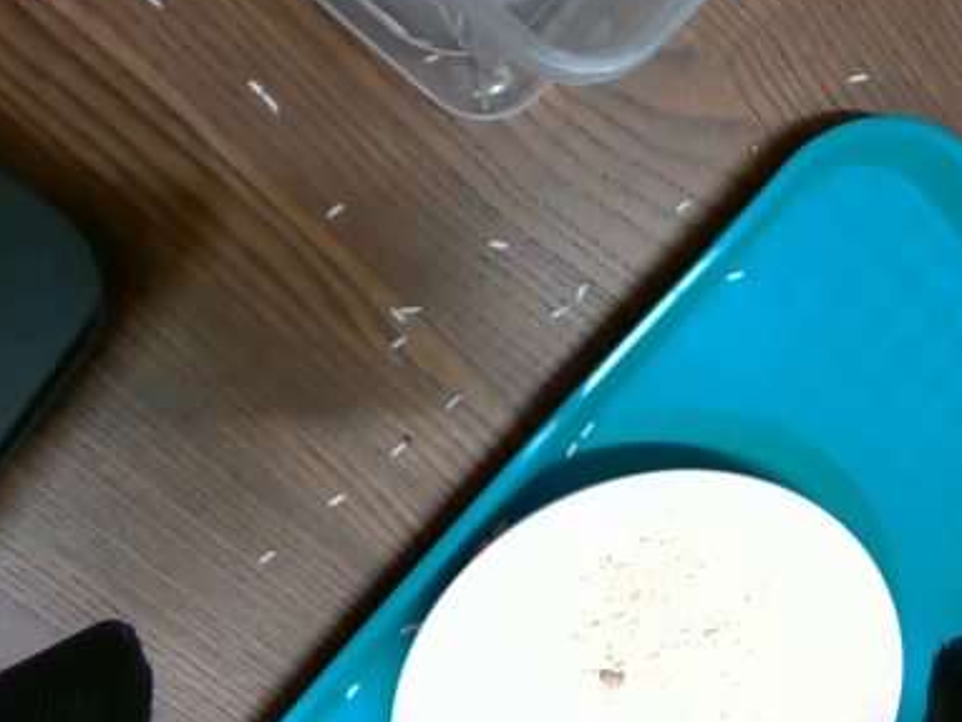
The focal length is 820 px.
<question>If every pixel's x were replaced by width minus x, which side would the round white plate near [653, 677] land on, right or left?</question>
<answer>left</answer>
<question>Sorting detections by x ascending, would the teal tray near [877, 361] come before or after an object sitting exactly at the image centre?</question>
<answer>after</answer>
